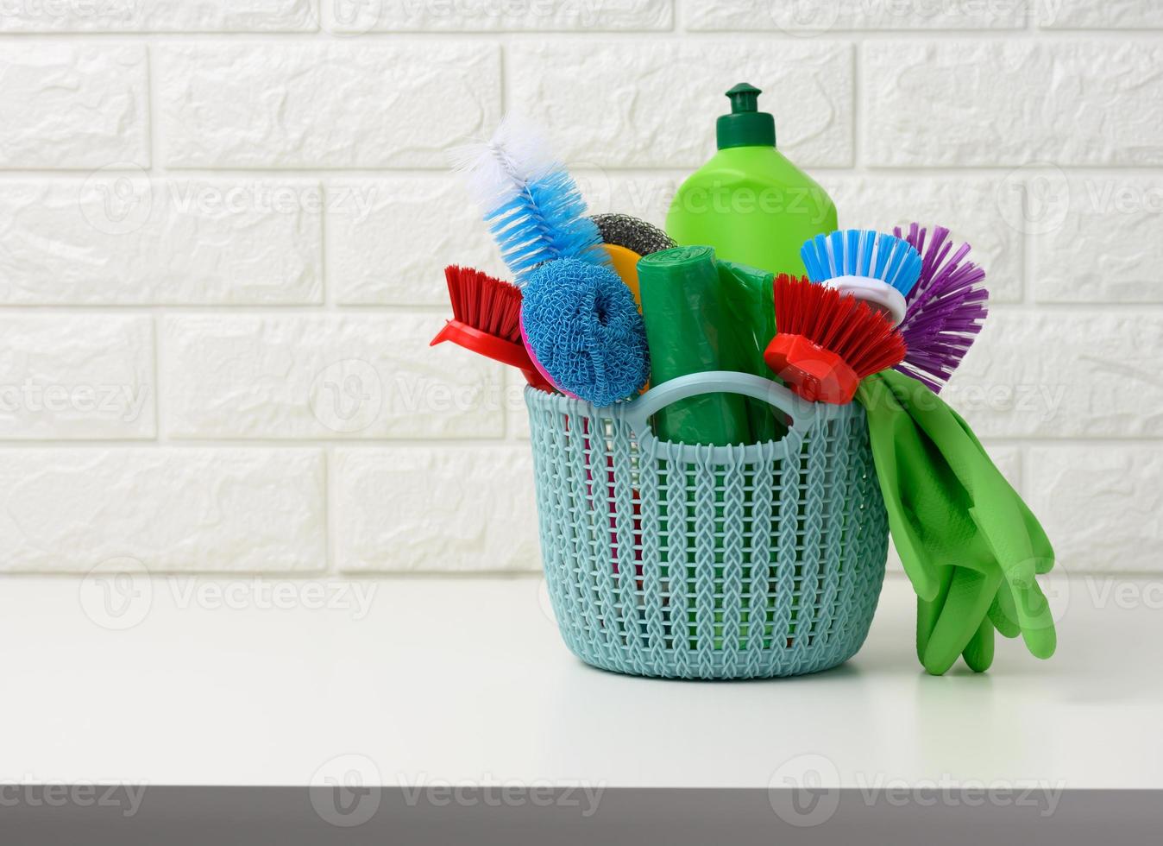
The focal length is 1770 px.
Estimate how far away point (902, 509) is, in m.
0.917
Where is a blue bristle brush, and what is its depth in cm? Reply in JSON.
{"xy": [530, 200], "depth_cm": 92.3}
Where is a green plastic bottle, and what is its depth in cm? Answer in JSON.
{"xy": [751, 194], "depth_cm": 96.3}
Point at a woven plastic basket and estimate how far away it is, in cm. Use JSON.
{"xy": [707, 537], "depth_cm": 91.3}
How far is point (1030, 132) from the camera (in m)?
1.273
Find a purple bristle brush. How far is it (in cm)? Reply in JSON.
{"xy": [941, 308], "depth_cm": 94.4}
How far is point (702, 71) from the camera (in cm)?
127.9
